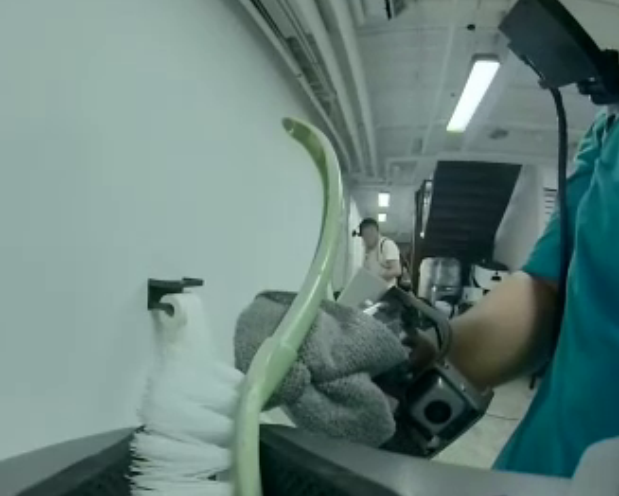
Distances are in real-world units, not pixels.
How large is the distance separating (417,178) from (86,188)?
5494 mm

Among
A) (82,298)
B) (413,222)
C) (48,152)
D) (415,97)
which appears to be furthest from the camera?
(413,222)

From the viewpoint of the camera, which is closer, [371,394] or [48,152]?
[371,394]

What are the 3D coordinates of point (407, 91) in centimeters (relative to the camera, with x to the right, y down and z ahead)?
(109.8, -160.9, 302.4)

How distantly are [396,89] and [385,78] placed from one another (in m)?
0.233

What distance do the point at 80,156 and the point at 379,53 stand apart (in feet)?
8.846

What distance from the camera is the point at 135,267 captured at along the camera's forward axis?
0.705 m

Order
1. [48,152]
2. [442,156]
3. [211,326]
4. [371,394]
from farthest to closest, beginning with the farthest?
[442,156], [211,326], [48,152], [371,394]

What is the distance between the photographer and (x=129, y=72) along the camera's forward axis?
677 mm

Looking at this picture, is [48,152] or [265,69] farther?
[265,69]

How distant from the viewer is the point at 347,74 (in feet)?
7.082

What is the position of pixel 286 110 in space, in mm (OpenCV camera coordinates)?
(-118, -994, 2058)

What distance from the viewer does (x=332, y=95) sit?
258.1 cm

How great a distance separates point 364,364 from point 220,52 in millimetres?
1495

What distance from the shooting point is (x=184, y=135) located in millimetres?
937

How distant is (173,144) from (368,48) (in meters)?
2.260

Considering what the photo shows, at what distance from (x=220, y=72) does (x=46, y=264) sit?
113.6cm

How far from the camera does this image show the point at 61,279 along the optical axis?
47.3 cm

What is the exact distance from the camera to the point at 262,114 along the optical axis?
1.627 meters

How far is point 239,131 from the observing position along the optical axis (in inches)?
53.23

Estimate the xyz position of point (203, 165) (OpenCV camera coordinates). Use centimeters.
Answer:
(-39.1, -33.2, 105.6)

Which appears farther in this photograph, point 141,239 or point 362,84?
point 362,84

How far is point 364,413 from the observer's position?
112mm
